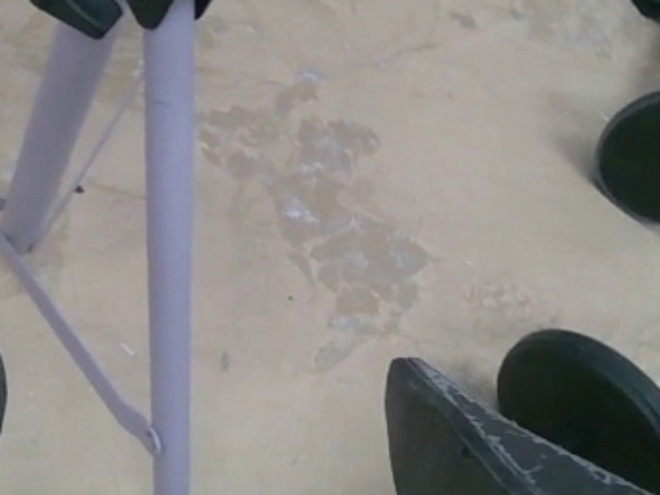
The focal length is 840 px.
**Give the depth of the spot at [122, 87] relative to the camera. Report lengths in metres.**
0.481 m

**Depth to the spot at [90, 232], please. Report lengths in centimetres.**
43.6 cm

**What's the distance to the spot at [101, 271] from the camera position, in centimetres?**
43.1 cm

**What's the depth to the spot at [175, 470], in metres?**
0.290 m

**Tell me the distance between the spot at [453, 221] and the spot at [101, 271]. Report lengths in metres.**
0.240 m

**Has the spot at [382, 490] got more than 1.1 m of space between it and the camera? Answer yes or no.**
no

